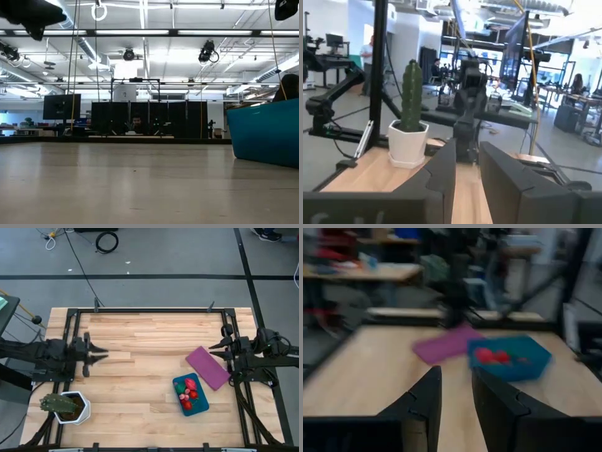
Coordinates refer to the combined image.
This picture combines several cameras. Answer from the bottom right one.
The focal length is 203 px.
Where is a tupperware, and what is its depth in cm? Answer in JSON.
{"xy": [511, 357], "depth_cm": 55.2}
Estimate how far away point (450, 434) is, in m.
0.370
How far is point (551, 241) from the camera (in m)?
3.638
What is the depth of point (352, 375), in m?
0.521
